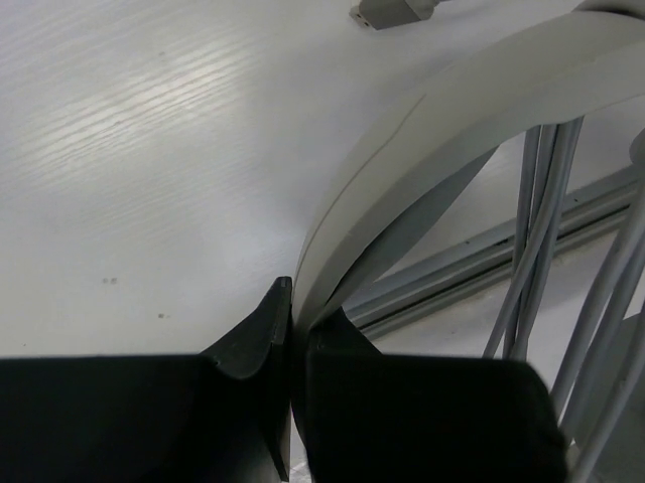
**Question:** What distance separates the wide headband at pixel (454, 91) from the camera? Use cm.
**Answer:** It's roughly 8.0 cm from the lens.

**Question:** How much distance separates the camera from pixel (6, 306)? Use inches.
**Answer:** It's roughly 9.9 in from the lens.

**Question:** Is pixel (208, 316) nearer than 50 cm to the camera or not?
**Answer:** Yes

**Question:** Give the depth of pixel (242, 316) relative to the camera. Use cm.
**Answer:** Somewhere near 28.1 cm.

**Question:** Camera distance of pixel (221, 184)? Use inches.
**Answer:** Roughly 9.6 in from the viewpoint.

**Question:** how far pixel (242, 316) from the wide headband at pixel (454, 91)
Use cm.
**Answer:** Estimated: 23.2 cm.

